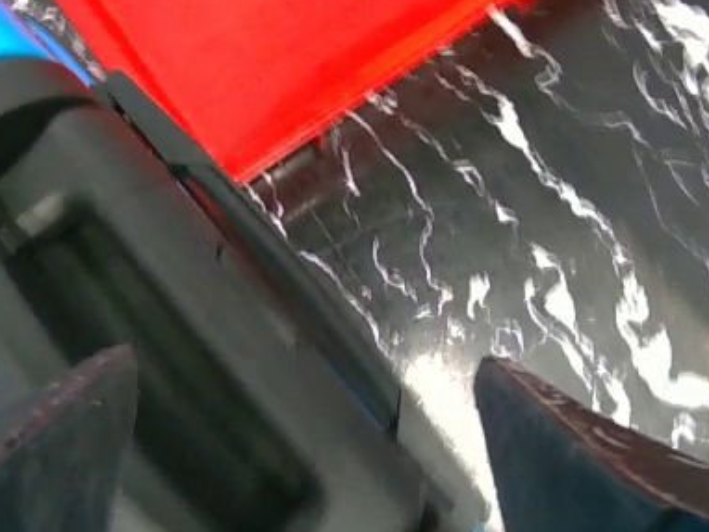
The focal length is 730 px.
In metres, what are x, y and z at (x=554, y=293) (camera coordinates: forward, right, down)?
(0.423, 0.115, 0.016)

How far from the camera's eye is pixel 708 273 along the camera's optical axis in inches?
16.80

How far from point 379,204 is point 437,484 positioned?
227mm

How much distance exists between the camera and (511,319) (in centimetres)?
42.1

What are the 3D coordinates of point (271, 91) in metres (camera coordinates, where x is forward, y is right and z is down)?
(0.429, -0.049, -0.103)

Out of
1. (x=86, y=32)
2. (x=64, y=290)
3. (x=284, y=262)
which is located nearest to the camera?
(x=64, y=290)

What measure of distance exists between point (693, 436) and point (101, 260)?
0.351 metres

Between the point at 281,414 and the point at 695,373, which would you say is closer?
the point at 281,414

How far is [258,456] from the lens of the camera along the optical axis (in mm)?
206

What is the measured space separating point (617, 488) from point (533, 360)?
34.1cm

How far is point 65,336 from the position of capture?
198 mm

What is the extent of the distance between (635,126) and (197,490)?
0.349m

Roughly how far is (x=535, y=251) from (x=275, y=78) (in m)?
0.183

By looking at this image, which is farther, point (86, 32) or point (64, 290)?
point (86, 32)

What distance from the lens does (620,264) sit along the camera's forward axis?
426 mm

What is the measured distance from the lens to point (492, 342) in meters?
0.419

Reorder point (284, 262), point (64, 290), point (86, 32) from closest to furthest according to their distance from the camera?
point (64, 290) < point (284, 262) < point (86, 32)

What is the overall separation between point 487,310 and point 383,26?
0.180 m

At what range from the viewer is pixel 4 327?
18.9 cm

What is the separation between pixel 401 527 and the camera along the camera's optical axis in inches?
8.17

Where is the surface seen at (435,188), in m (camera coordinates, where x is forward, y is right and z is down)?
(0.429, 0.047, -0.046)

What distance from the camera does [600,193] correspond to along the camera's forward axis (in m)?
0.431

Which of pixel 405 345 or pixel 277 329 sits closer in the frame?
pixel 277 329
